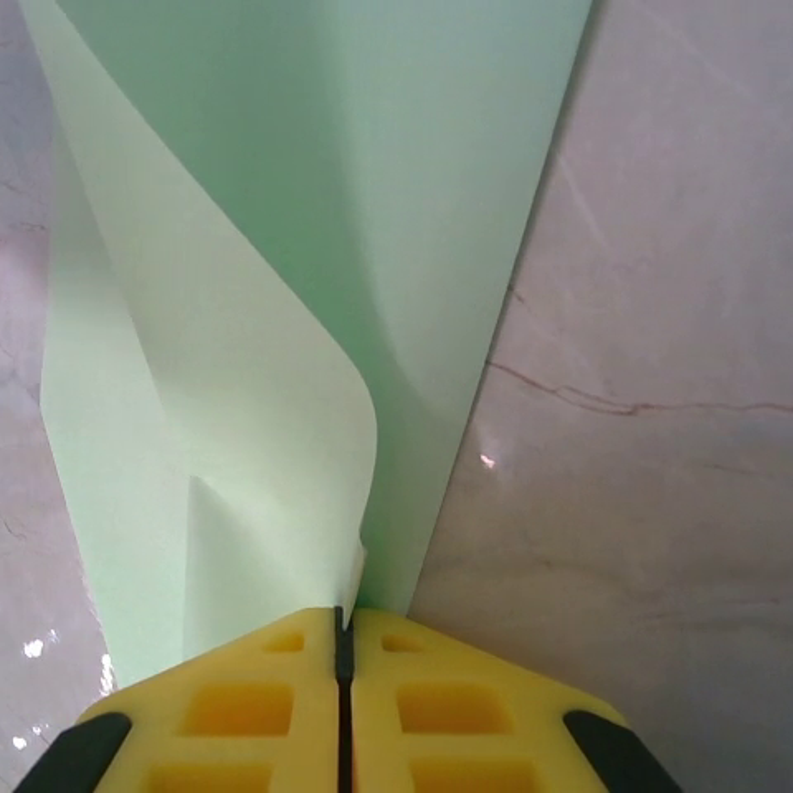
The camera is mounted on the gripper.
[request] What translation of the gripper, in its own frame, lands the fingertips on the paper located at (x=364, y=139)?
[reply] Right by 0.2 cm, up by 6.6 cm, forward by 1.4 cm
